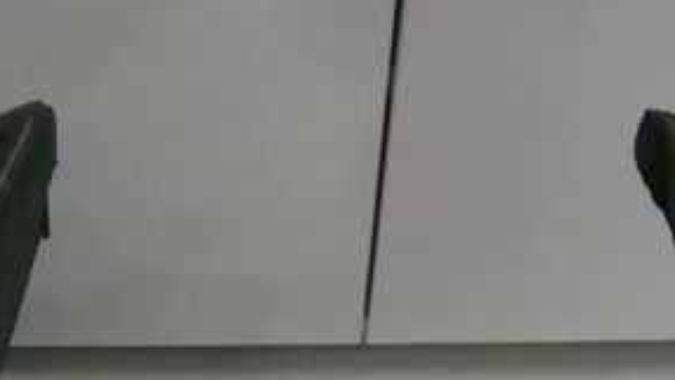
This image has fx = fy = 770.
lens-to-point at (565,10) distance ... 369 millimeters.
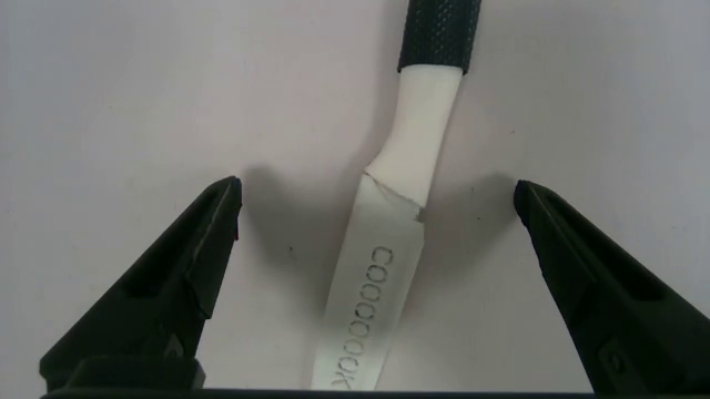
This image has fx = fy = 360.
lens-to-point at (123,333) distance ... 65 millimeters.
